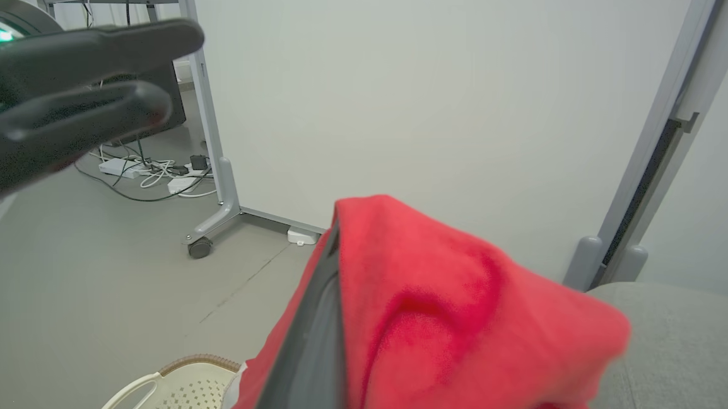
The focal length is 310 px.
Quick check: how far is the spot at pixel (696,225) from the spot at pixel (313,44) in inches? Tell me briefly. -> It comes to 32.3 inches.
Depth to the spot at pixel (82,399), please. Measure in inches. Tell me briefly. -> About 21.6 inches from the camera.
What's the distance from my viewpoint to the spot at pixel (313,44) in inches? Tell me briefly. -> I'd estimate 25.9 inches.
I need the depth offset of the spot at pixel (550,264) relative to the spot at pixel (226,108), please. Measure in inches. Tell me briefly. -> Close to -6.4 inches.
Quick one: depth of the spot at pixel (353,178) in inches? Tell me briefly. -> Somewhere near 30.7 inches.
